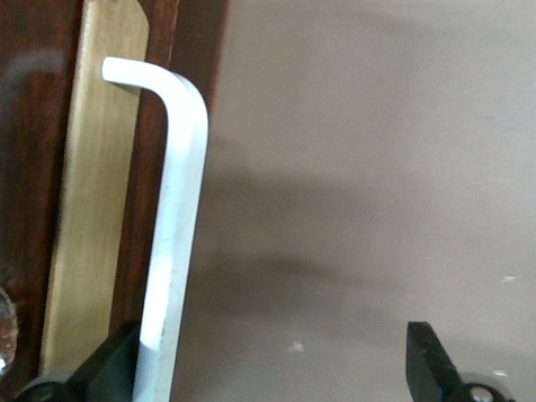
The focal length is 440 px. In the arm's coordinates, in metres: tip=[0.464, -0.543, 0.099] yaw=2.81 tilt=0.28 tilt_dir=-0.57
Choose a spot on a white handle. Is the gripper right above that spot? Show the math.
White handle: pixel (172, 242)
Going straight down, the gripper lands at: (336, 275)
Offset right in the picture ≈ -0.018 m
Offset up in the picture ≈ 0.045 m
Picture right, in the arm's axes = (cos(yaw), sin(yaw)) = (cos(2.81), sin(2.81)) = (-0.946, 0.326)
Picture up, in the arm's axes = (-sin(yaw), cos(yaw)) = (-0.326, -0.946)
Move = offset right × picture right + offset up × picture up = -0.018 × (-0.946, 0.326) + 0.045 × (-0.326, -0.946) = (0.002, -0.048) m
New position = tip + move = (0.464, -0.543) + (0.002, -0.048) = (0.466, -0.591) m
Length of the move = √(0.002² + (-0.048)²) = 0.048 m
Lined up (within 0.02 m)? 0.048 ≥ 0.02, so no
